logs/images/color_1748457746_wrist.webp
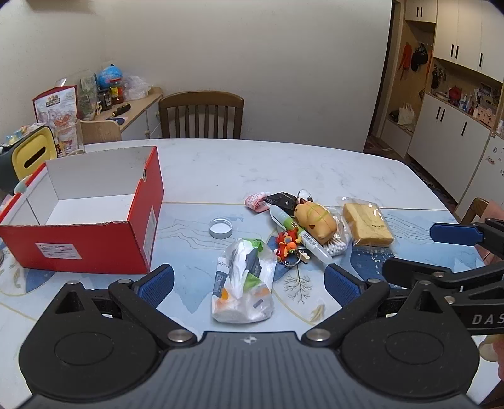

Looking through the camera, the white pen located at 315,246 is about 0.340 m away.
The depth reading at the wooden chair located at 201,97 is 1.112 m.
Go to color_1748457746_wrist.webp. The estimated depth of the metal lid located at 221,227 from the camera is 0.404 m.
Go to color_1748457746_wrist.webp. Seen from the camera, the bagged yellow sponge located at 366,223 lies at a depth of 0.399 m.
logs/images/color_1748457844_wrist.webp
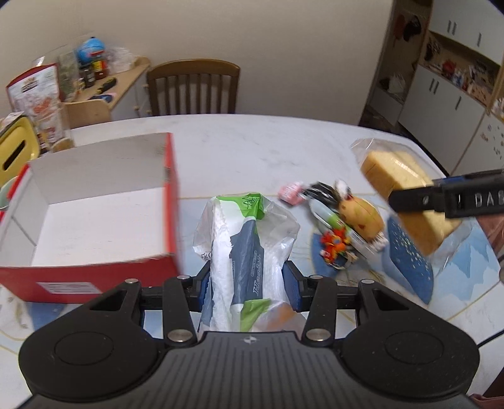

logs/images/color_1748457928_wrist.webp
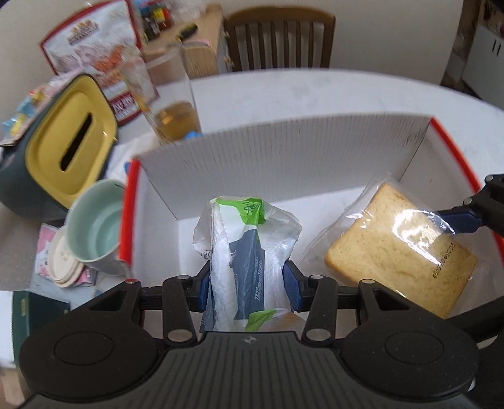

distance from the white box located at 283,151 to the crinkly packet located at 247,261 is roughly 0.117 m
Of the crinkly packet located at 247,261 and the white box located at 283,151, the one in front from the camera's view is the crinkly packet.
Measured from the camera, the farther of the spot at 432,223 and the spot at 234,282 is the spot at 432,223.
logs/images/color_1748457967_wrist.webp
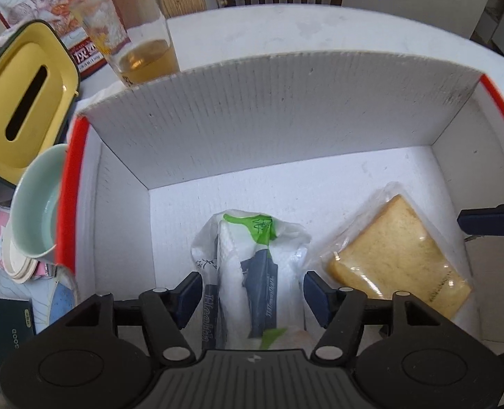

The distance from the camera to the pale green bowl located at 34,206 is 0.161 m.
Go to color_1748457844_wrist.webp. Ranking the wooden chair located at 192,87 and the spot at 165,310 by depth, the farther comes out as the wooden chair located at 192,87.
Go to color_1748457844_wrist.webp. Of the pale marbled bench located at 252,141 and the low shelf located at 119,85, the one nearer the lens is the pale marbled bench.
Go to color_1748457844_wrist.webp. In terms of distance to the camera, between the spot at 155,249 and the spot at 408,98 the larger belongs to the spot at 408,98.
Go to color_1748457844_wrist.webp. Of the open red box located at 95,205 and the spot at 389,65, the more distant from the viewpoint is the spot at 389,65.
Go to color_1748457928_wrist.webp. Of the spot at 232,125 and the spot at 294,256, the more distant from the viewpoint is the spot at 232,125.
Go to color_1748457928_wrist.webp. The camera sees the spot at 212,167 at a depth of 0.197 m.
